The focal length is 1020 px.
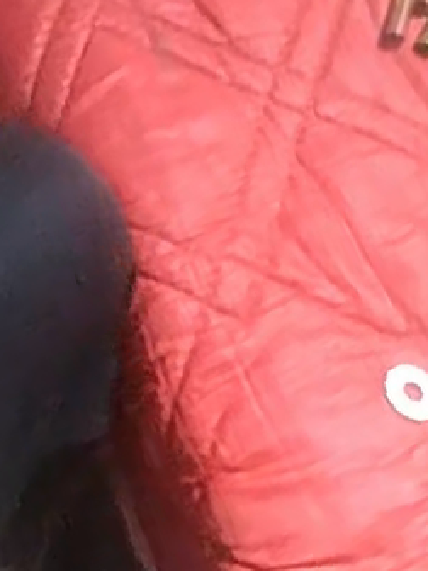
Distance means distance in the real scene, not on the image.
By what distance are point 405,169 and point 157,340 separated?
0.138 metres

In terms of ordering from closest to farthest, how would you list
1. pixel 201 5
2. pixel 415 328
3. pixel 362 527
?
pixel 362 527 → pixel 415 328 → pixel 201 5

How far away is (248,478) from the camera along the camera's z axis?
1.232ft

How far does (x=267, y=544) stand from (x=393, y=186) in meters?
0.160

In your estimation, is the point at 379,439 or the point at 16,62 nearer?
the point at 379,439

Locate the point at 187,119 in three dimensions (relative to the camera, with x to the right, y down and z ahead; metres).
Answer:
(-0.011, -0.071, 0.434)

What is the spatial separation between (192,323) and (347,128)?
4.80 inches

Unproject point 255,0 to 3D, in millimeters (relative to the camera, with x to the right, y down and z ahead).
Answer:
(20, -133, 466)

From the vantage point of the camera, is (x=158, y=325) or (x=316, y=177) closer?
(x=158, y=325)

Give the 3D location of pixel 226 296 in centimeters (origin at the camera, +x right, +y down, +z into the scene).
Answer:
(0.5, 0.4, 40.1)

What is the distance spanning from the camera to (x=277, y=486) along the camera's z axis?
0.375 metres

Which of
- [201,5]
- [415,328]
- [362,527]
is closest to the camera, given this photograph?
[362,527]

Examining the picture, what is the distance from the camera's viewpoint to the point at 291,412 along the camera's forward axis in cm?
38.6

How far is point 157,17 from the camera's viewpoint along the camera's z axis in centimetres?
45.3

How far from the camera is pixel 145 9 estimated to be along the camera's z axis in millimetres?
453

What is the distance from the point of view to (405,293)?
0.419 meters

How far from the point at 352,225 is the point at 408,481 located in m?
0.105

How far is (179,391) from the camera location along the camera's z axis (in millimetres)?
387

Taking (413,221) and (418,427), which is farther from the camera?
(413,221)

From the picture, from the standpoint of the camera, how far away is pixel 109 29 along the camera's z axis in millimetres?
445

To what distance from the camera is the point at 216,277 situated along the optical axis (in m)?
0.404

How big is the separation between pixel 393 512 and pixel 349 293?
0.278 ft
